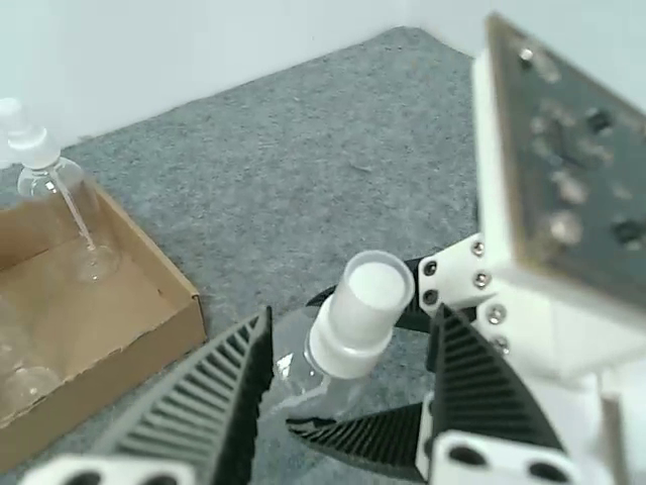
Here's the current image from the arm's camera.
Query: Is the spot at pixel (204, 64) nearer the camera than the spot at pixel (417, 196), or is it the reverse?
a: the spot at pixel (204, 64)
b: the spot at pixel (417, 196)
Result: b
Query: How far is the spot at pixel (397, 176) from me, looking through this camera?
a: 183.9 cm
b: 53.2 cm
c: 98.9 cm
d: 341.8 cm
Result: b
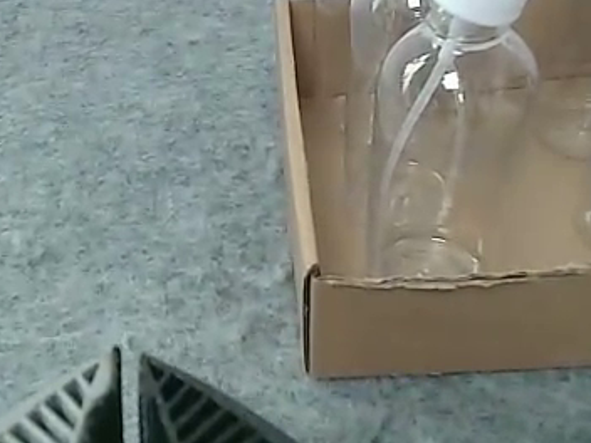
Query: Is the spot at pixel (274, 215) nearer the camera than the spot at pixel (177, 119), or is it the reverse?
a: the spot at pixel (274, 215)
b: the spot at pixel (177, 119)
Result: a
Query: How far is the spot at pixel (484, 388) from me, looking through this camera?
a: 42.6 cm
b: 24.7 cm
Result: b
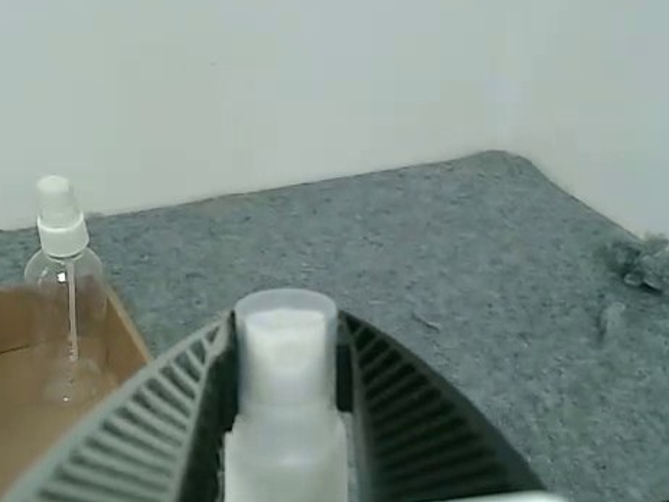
Query: How far is the spot at pixel (319, 442) from me, looking through this camera?
a: 13.0 cm
b: 6.4 cm
c: 3.1 cm
d: 26.6 cm
Result: a
